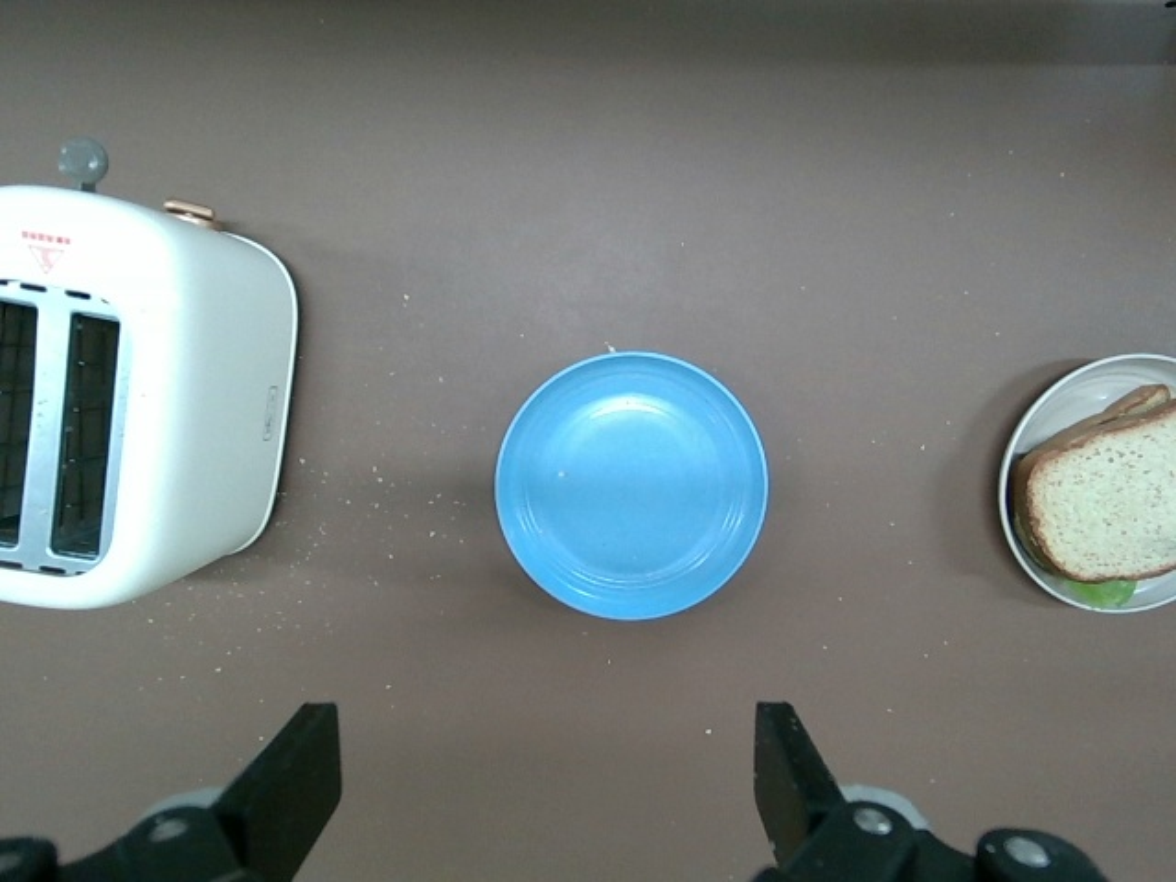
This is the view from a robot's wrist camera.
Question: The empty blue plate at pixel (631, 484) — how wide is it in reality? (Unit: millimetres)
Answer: The empty blue plate at pixel (631, 484) has a width of 199 millimetres.

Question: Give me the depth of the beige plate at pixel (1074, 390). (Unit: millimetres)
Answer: Relative to the camera, the beige plate at pixel (1074, 390) sits at a depth of 536 millimetres.

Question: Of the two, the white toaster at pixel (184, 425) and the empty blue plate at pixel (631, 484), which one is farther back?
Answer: Checking the white toaster at pixel (184, 425) against the empty blue plate at pixel (631, 484), the farther from the camera turns out to be the empty blue plate.

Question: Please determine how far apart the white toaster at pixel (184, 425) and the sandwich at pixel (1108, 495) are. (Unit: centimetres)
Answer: The real-world distance between the white toaster at pixel (184, 425) and the sandwich at pixel (1108, 495) is approximately 60.0 centimetres.

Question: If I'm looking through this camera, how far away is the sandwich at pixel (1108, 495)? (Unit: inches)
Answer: The z-distance from the camera to the sandwich at pixel (1108, 495) is 19.7 inches.

